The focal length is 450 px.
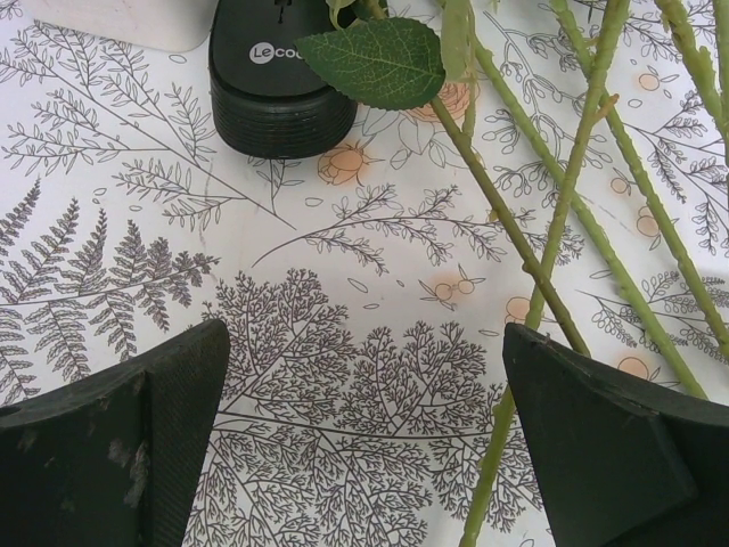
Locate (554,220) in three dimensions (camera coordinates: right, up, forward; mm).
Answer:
(75, 21, 172)

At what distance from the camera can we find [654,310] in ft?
0.571

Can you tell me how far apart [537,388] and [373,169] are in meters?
0.109

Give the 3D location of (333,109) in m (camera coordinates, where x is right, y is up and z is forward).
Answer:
(-0.010, 0.063, 0.171)

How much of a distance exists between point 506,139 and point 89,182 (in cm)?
17.6

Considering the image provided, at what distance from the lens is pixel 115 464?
83 millimetres

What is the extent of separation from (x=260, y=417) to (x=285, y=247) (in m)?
0.065

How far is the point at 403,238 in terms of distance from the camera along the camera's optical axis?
0.587 ft

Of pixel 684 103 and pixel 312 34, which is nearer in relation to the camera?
pixel 312 34

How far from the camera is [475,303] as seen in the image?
0.568ft

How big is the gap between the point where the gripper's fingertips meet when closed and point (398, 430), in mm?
42

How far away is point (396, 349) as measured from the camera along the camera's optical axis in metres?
0.168

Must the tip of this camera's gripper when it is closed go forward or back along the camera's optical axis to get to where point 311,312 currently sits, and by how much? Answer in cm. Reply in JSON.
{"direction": "forward", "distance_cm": 2.2}

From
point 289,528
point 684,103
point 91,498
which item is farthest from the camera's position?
point 684,103

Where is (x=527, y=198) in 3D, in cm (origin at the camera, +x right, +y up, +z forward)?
(6.9, 3.1, 18.4)

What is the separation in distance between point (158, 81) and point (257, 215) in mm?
79

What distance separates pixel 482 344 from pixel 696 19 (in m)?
0.188

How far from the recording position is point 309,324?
0.170 metres

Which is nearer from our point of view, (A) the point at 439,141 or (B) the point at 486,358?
(B) the point at 486,358

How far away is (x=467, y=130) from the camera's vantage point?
0.186 m

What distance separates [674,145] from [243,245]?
189 mm

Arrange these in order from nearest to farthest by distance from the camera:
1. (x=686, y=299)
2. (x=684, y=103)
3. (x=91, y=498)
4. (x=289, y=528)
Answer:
(x=91, y=498)
(x=289, y=528)
(x=686, y=299)
(x=684, y=103)

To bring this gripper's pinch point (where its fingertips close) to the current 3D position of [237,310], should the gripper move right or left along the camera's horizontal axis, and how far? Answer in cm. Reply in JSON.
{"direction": "left", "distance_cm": 4.8}

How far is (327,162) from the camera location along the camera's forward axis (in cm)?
18.6

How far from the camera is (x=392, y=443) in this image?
16.0 cm

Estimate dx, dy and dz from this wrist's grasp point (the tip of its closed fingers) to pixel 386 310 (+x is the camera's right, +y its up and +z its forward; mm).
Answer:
(9, 5, 23)
